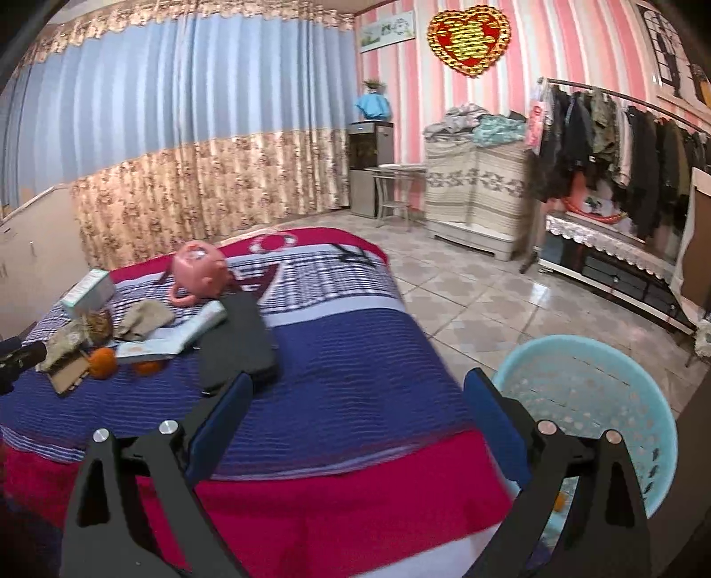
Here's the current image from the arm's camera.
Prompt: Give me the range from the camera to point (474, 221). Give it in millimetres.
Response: 1752 millimetres

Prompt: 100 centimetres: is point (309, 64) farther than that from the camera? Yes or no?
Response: Yes

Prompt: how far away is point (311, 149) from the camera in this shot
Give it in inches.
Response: 97.4 inches

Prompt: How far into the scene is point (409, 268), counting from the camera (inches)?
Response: 63.8 inches

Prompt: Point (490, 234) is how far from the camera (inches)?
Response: 66.2 inches

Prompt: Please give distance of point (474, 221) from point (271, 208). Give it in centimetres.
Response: 185.6 centimetres

